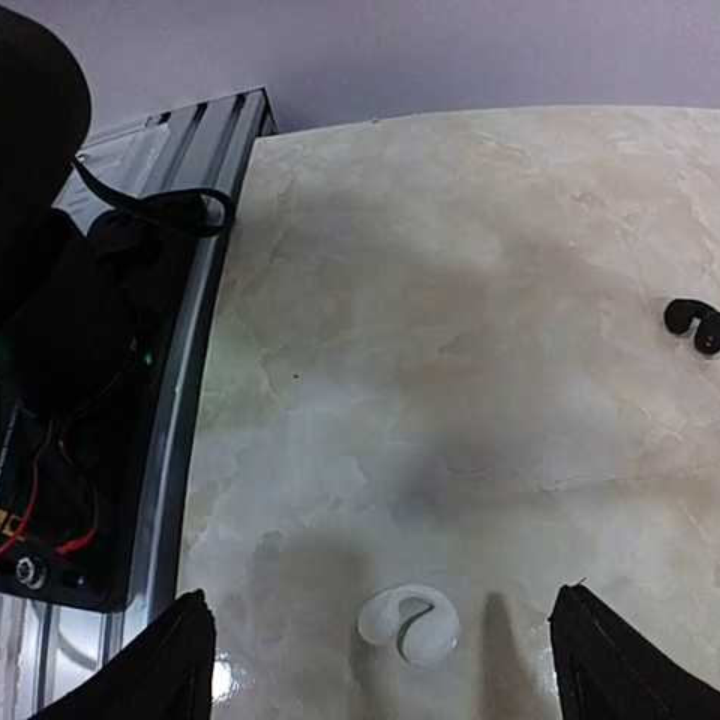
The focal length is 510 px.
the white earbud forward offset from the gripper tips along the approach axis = 2.2 centimeters
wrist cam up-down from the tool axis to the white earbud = Down by 3.8 centimeters
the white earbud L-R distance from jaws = Right by 1.3 centimeters
